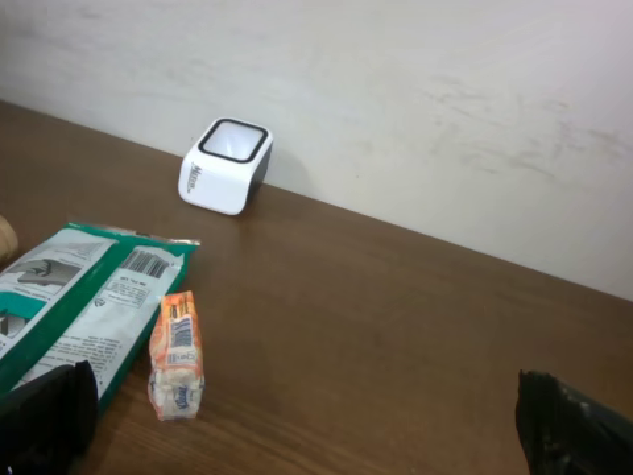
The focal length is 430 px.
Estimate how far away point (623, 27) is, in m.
0.464
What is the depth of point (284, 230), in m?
0.545
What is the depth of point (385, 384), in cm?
34.8
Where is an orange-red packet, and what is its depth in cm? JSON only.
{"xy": [176, 381], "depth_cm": 25.8}
